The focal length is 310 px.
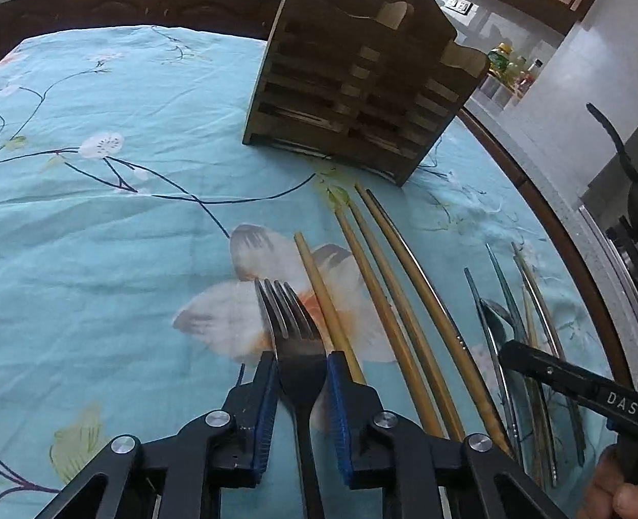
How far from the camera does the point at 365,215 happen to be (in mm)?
213

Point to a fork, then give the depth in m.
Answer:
(290, 319), 0.138 m

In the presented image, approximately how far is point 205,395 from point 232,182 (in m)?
0.12

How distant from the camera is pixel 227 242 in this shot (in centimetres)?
15.3

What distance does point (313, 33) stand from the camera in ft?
0.51

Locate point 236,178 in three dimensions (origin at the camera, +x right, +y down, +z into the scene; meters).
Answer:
(-0.050, -0.050, 0.185)

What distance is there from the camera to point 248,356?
0.12 metres

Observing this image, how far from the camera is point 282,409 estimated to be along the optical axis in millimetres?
115

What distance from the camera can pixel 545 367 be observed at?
0.491ft

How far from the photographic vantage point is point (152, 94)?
0.691 feet

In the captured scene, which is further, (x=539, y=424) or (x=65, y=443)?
(x=539, y=424)

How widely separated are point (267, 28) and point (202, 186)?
108.8 centimetres

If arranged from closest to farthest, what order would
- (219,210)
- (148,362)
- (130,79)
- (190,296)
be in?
1. (148,362)
2. (190,296)
3. (219,210)
4. (130,79)

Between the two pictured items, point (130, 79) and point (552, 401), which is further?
point (130, 79)

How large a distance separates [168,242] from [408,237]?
158 mm

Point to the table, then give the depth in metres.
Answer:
(86, 252), 0.116 metres

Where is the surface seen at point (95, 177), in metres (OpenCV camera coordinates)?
(-0.125, -0.049, 0.142)

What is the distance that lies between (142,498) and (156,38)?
0.46 m

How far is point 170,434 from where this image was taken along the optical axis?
0.299 ft
